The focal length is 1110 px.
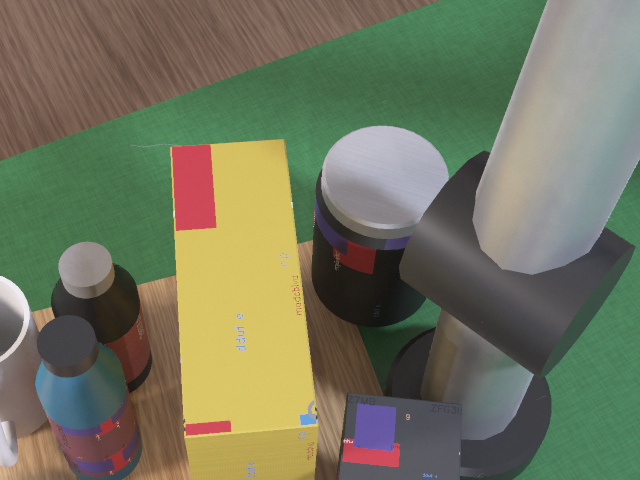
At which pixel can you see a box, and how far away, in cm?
(241, 315), 53.0 cm

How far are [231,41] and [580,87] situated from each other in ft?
5.161

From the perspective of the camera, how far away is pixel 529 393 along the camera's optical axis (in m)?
0.693

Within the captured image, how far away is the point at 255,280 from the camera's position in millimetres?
540

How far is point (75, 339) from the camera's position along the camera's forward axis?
57.5cm

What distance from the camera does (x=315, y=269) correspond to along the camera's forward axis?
2.424 ft

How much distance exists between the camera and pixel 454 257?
0.530 m

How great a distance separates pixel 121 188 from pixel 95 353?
0.252 metres

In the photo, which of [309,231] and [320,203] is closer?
[320,203]

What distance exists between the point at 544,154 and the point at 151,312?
368mm

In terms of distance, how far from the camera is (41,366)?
598 millimetres

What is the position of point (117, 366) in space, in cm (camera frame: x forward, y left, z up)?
(61.1, 11.2, -7.0)

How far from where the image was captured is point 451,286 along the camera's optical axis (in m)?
0.537

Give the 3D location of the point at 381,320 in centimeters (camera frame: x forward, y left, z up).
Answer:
(73.9, -4.1, -5.4)

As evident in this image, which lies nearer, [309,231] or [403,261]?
[403,261]

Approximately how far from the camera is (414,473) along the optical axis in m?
0.534

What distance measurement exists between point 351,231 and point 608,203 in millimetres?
209

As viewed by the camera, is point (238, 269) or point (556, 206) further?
point (238, 269)
